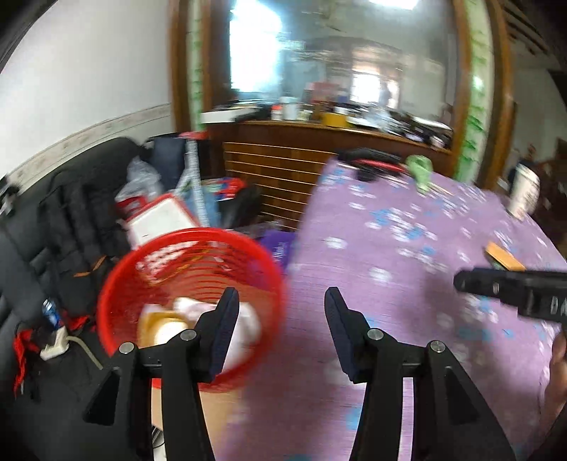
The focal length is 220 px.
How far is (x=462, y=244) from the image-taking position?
0.316m

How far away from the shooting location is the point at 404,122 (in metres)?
0.740

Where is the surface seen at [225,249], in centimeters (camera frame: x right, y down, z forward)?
(-7.5, 1.8, 28.0)

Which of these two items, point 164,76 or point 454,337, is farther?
point 164,76

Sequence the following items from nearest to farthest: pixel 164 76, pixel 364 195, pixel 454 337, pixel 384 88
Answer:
pixel 454 337 < pixel 364 195 < pixel 384 88 < pixel 164 76

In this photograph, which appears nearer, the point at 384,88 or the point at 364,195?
the point at 364,195

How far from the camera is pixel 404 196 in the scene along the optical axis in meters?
0.465

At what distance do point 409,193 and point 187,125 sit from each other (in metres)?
1.263

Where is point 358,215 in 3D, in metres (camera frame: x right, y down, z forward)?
(0.139, -0.038, 0.383)

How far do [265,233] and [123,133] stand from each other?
1087 millimetres

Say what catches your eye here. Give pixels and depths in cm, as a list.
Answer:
- red basket [117,283]: 19.8 cm

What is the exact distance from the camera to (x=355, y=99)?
2.749 feet

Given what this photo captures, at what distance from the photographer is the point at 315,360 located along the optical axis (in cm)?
17.7

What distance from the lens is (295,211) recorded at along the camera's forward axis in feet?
3.528

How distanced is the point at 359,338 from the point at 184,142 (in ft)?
3.421

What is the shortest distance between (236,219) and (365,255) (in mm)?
685

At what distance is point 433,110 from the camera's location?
0.716m

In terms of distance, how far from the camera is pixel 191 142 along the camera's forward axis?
880 mm
